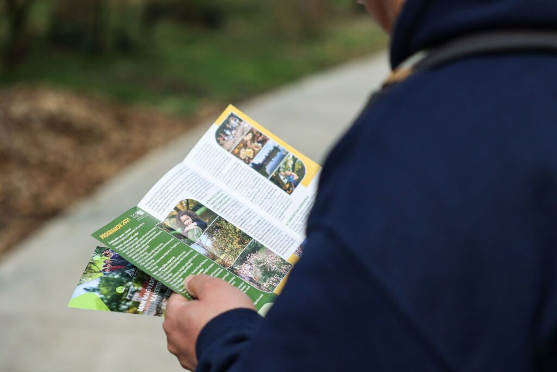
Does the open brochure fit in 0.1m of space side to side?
nope
